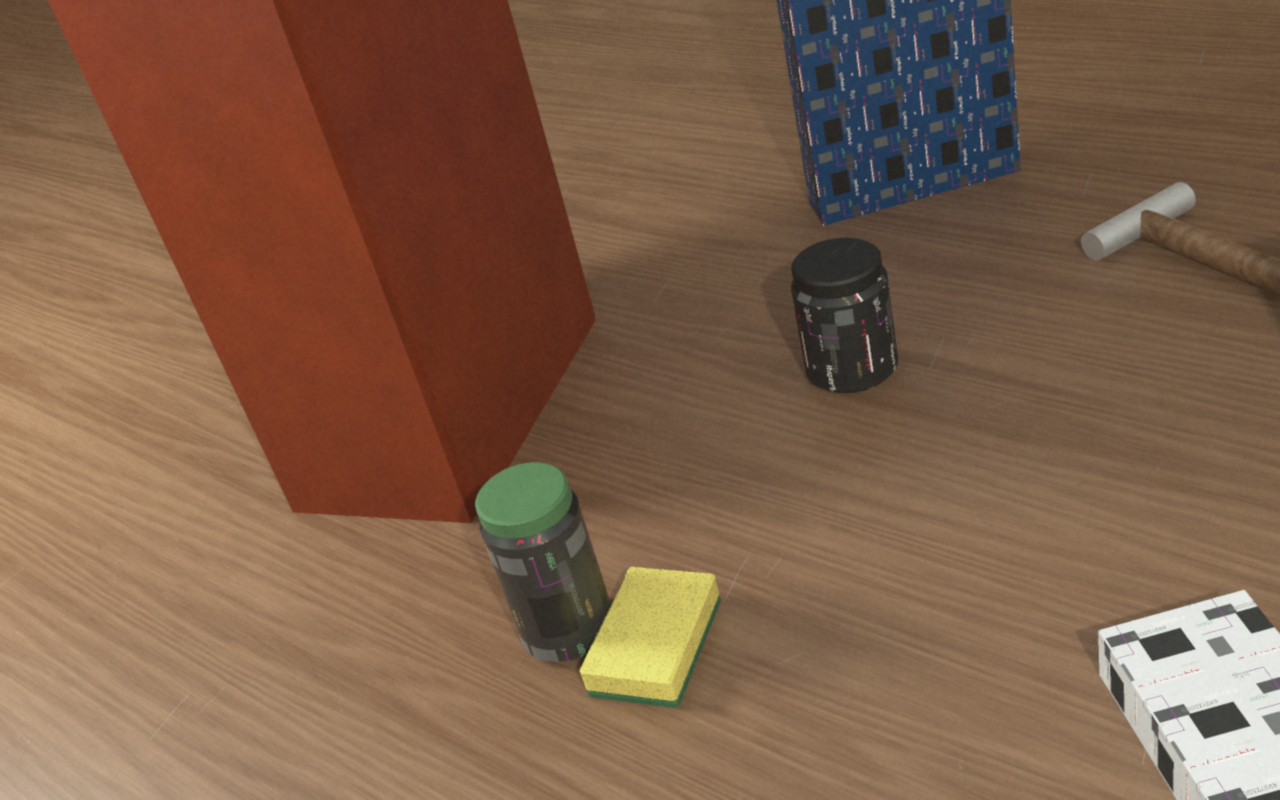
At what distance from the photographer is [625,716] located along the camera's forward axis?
34.38 inches

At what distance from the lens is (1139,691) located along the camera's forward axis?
754 mm

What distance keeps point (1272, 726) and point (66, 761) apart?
30.67 inches

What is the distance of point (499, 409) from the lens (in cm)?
110.2

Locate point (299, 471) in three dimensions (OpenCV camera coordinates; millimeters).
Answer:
(-276, 58, 1097)

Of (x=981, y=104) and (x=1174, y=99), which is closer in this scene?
(x=981, y=104)

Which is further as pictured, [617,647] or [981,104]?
[981,104]

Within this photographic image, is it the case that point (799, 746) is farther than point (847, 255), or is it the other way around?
point (847, 255)

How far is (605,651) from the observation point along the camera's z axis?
2.911ft

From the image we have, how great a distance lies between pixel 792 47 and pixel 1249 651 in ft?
2.278

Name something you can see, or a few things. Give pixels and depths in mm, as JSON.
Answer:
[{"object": "sponge", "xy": [651, 637], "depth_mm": 889}, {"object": "hammer", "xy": [1180, 238], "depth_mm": 1141}]

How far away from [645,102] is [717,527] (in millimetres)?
812

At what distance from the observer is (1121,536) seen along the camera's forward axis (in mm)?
907

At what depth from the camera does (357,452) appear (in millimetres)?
1060

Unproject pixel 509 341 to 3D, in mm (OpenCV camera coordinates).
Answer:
(-108, -48, 1116)

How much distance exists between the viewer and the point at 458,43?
102.9cm

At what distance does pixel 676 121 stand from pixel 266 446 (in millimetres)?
719

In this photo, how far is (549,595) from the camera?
0.882 m
